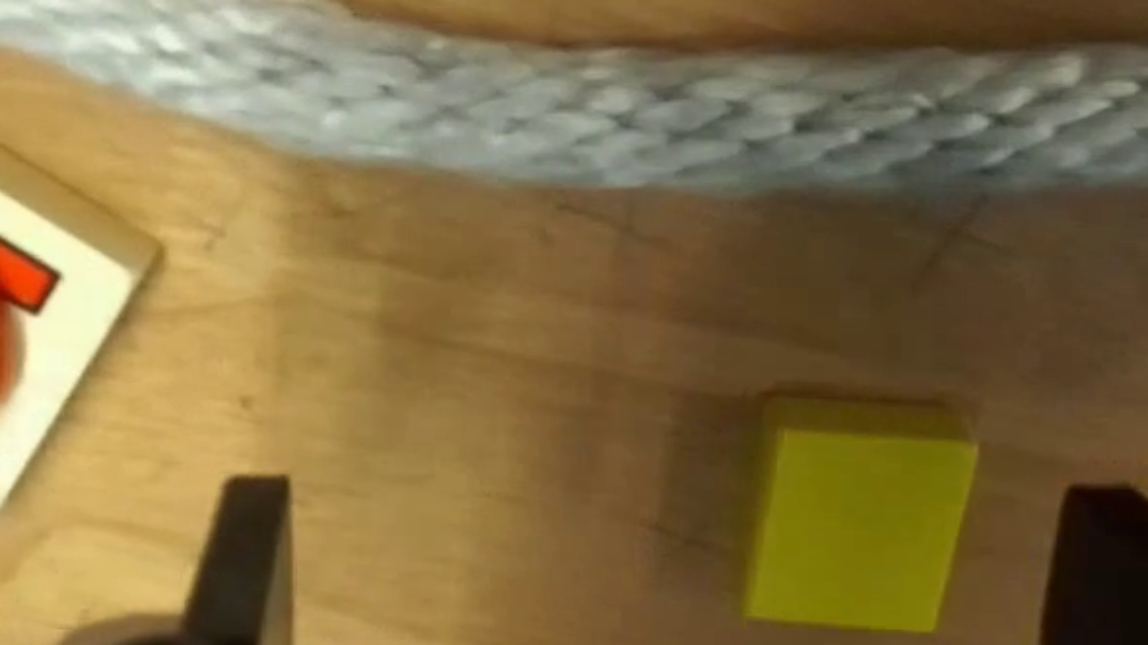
The camera is separated from the peg board by 192 millimeters.
From the viewpoint of this photo, the yellow square block is 194 millimeters away.
The real-world width of the yellow square block is close to 28 millimeters.
